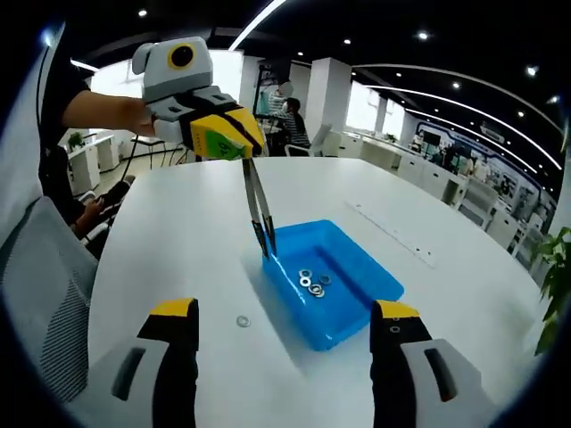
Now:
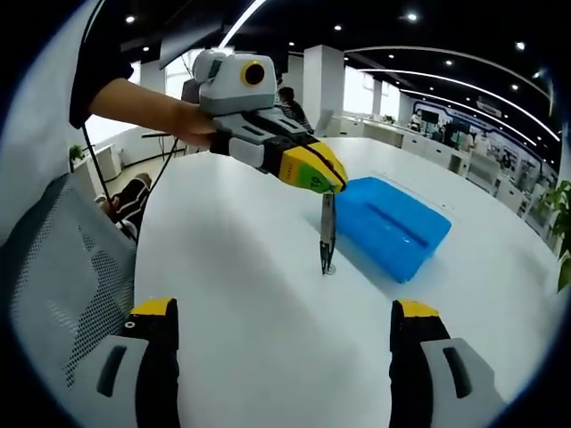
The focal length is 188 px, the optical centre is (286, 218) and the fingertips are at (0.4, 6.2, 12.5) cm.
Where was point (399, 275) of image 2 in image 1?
[315, 344]
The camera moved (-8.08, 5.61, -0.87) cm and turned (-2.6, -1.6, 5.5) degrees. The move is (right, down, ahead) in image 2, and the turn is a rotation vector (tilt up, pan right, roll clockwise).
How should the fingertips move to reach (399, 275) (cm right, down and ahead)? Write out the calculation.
Same point in image 1: (315, 344)
Lens distortion: too large to triangulate
Depth ≈ 17.8 cm
Right of the camera ≈ 12.7 cm
Down from the camera ≈ 6.4 cm
From the fingertips = (right, down, depth) - fingertips = (12.7, 6.4, 17.8) - (0.4, 6.2, 12.5) = (12.3, 0.2, 5.3) cm
Is that point where the fingertips would close? no
